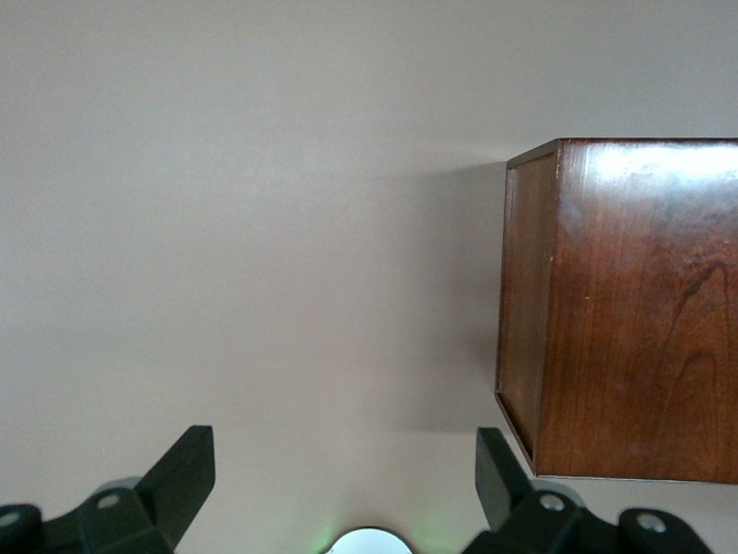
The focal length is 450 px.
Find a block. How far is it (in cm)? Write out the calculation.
Position in the image: (616, 386)
Opposite edges: (616, 140), (616, 477)
Span in the image = 477 - 140 = 337 px
Actual span ≈ 33.7 cm
Distance from the camera = focal length * actual span / span in the image = 450 * 33.7 / 337 = 45.0 cm
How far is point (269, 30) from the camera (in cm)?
61.3
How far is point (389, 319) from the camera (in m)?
0.666
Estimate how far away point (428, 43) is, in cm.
60.2
